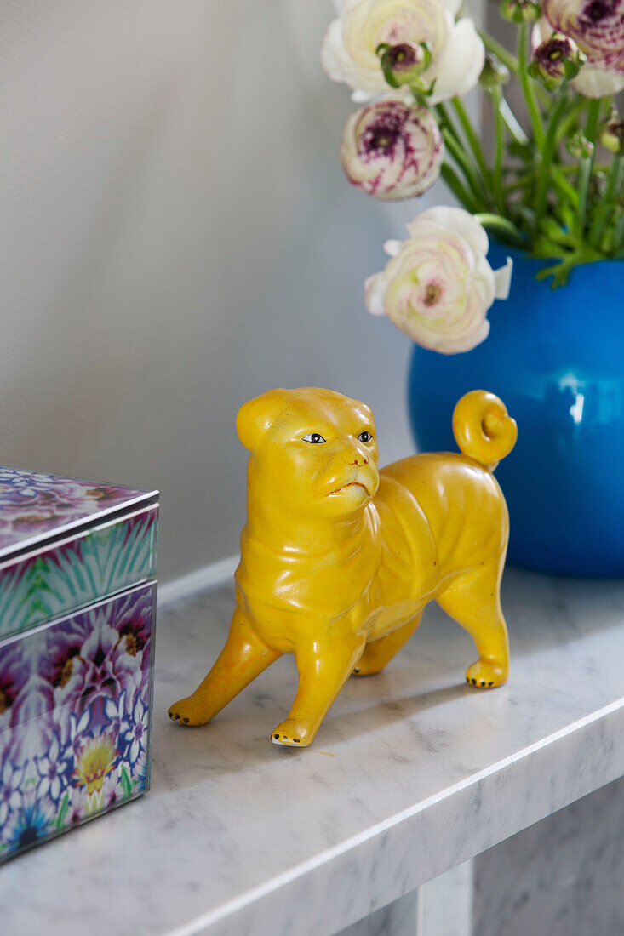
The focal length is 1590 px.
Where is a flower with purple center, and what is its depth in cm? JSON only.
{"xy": [392, 150], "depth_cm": 74.5}
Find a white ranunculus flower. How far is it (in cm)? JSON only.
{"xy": [439, 281], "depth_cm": 74.4}
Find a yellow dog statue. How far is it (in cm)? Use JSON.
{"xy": [357, 550], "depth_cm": 67.5}
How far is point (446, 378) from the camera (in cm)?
84.5
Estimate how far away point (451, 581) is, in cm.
73.2
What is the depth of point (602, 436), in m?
0.805
